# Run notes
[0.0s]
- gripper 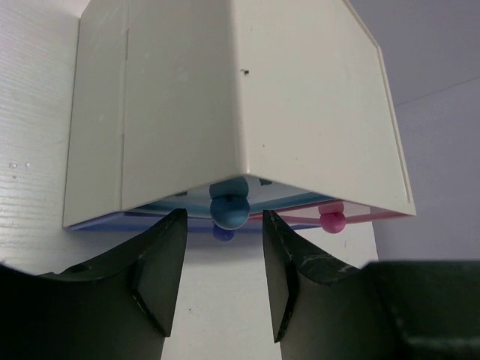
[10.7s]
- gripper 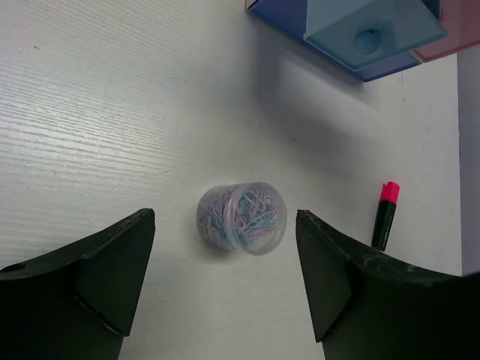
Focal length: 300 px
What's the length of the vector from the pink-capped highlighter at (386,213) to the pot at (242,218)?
11.7 inches

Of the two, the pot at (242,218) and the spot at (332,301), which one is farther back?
the pot at (242,218)

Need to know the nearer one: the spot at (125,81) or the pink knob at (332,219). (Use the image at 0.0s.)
the spot at (125,81)

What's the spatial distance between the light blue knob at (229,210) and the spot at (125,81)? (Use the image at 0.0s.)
3.6 inches

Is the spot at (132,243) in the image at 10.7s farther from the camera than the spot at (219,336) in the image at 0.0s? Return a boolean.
false

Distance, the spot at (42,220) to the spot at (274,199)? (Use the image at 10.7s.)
6.7 inches

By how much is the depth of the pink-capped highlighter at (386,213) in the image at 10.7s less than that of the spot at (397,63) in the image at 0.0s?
4.9 inches

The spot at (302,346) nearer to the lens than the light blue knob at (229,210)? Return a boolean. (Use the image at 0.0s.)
true

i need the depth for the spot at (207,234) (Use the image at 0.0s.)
11.3 inches

